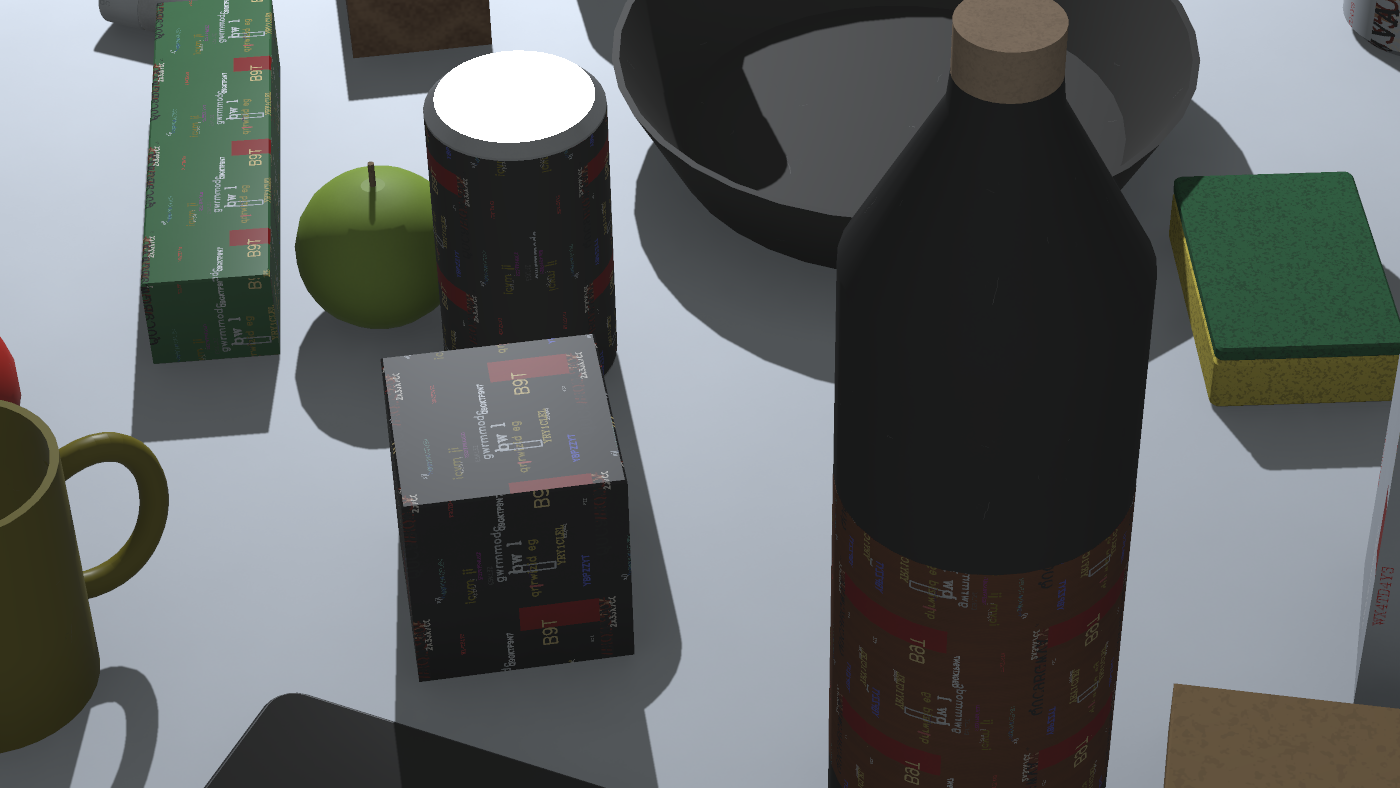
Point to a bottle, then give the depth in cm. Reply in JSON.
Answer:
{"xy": [986, 433], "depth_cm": 83.8}

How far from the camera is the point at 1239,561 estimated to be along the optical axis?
1100 mm

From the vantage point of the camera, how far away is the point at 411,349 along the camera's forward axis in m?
1.198

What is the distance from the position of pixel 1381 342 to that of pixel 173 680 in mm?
455

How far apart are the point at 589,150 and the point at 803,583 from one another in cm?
17.2

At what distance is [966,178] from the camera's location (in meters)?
0.814

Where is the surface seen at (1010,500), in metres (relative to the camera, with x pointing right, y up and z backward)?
(0.085, -0.029, -0.854)

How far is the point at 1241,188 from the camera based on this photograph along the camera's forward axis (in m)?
1.220

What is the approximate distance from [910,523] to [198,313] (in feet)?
1.324

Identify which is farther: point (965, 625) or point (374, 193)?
point (374, 193)

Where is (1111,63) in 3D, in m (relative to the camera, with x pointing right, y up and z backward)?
(0.175, 0.140, -1.320)

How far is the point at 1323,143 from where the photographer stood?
1.292 metres

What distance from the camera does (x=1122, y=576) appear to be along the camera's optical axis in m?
0.908

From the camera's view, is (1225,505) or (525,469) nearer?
(525,469)

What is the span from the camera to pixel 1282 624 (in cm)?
107.5

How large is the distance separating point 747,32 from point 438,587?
1.321ft

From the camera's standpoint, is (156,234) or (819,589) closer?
(819,589)

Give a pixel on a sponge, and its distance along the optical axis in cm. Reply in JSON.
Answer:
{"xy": [1284, 289], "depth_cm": 117.1}

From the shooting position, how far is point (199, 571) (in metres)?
1.104
